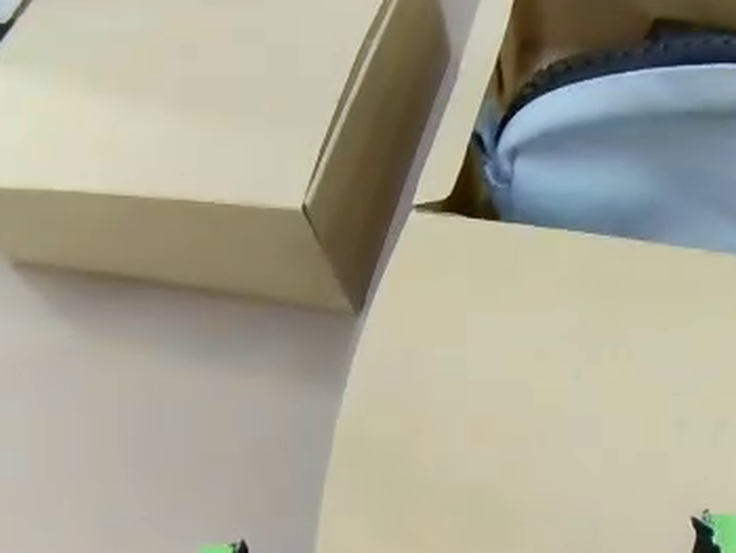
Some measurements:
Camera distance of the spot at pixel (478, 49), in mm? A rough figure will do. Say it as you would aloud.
Three hundred twenty-four millimetres
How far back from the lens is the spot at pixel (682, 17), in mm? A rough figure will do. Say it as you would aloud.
Three hundred seventy-eight millimetres
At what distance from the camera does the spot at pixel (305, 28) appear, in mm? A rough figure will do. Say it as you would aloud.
Three hundred forty-four millimetres
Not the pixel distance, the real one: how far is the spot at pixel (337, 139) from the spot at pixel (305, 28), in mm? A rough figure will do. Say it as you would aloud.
Sixty-nine millimetres
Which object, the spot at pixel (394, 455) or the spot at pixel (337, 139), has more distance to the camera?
The spot at pixel (337, 139)
